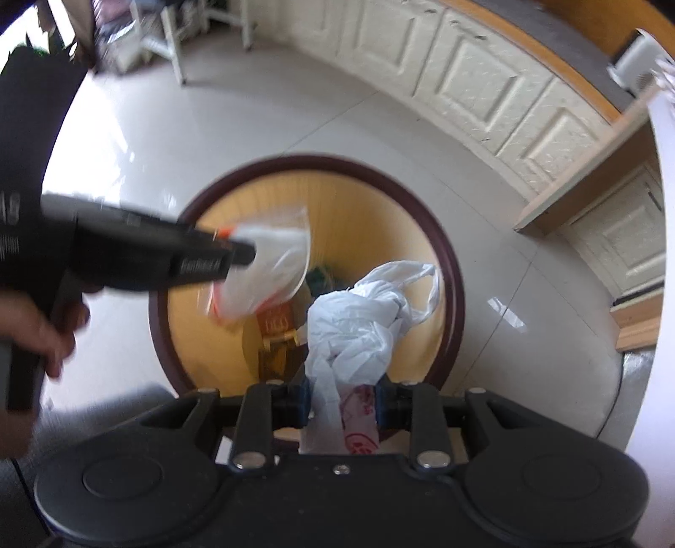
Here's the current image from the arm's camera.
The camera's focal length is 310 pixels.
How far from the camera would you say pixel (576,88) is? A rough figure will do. It's roughly 0.50 m from the lens.
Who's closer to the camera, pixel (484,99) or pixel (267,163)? Pixel (267,163).
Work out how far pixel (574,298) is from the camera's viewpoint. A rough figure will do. It's 0.85 m away.
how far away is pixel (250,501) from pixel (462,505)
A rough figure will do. It's about 0.04 m.
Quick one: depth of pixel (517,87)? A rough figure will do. Depth: 0.64 m.
